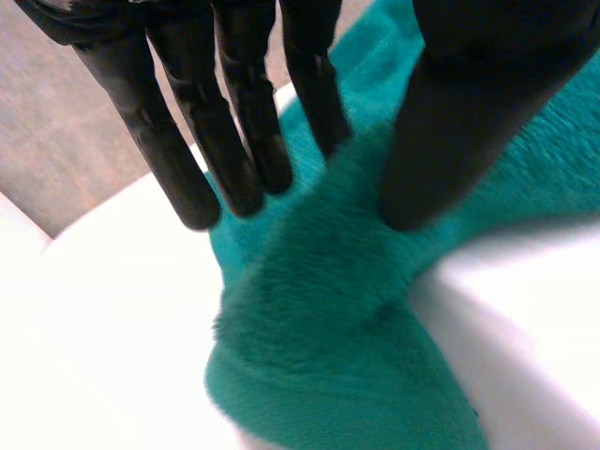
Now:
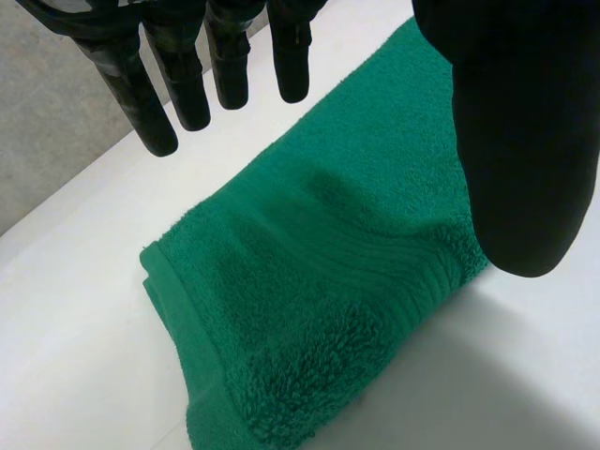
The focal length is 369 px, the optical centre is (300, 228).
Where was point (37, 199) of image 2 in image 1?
[108, 193]
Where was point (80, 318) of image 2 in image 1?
[124, 301]
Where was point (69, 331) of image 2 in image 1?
[112, 312]
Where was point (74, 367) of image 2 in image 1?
[109, 348]
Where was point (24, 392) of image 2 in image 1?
[59, 366]
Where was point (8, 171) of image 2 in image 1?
[88, 164]
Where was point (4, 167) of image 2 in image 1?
[85, 160]
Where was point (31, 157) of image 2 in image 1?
[109, 153]
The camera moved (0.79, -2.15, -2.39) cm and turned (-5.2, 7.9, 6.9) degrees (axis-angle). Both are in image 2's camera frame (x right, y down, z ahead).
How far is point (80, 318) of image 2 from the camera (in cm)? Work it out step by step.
Match in image 1: (124, 301)
Lens distortion: small
Corrected for the turn = (124, 301) rotated by (5.2, -7.9, -6.9) degrees = (70, 296)
Parallax in y = 296 - 318 = -22 px
Pixels from centre = 296 - 228 = 68 px
Depth = (focal length · move down - pixels from centre · move ahead) / parallax = (369 · (-2.15) - 68 · (-2.39)) / (-22) = (-793.35 - (-162.52)) / (-22) = -630.83 / (-22) = 28.7 cm
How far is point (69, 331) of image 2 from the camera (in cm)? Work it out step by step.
Match in image 1: (112, 312)
Lens distortion: small
Corrected for the turn = (112, 312) rotated by (5.2, -7.9, -6.9) degrees = (58, 309)
Parallax in y = 309 - 331 = -22 px
Pixels from centre = 309 - 228 = 81 px
Depth = (focal length · move down - pixels from centre · move ahead) / parallax = (369 · (-2.15) - 81 · (-2.39)) / (-22) = (-793.35 - (-193.59)) / (-22) = -599.76 / (-22) = 27.3 cm
